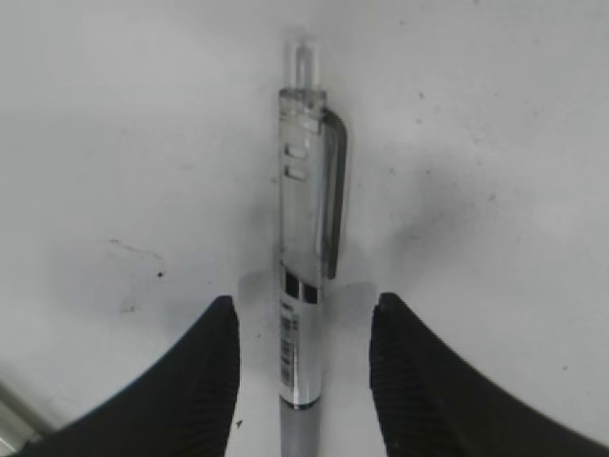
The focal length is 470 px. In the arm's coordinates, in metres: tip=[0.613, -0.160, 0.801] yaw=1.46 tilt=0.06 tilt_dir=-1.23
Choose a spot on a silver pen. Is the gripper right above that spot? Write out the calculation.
Silver pen: pixel (311, 132)
Going straight down, the gripper lands at: (302, 307)
Error right in the image ≈ 0.002 m
Error up in the image ≈ 0.046 m
Image right, in the arm's axes = (cos(yaw), sin(yaw)) = (cos(1.46), sin(1.46)) = (0.111, 0.994)
Image up, in the arm's axes = (-sin(yaw), cos(yaw)) = (-0.994, 0.111)
Move = error right × image right + error up × image up = 0.002 × (0.111, 0.994) + 0.046 × (-0.994, 0.111) = (-0.046, 0.007) m
Target = tip + move = (0.613, -0.160) + (-0.046, 0.007) = (0.567, -0.153) m
Length of the move = √((-0.046)² + 0.007²) = 0.047 m
Lined up (within 0.02 m)? 0.047 ≥ 0.02, so no
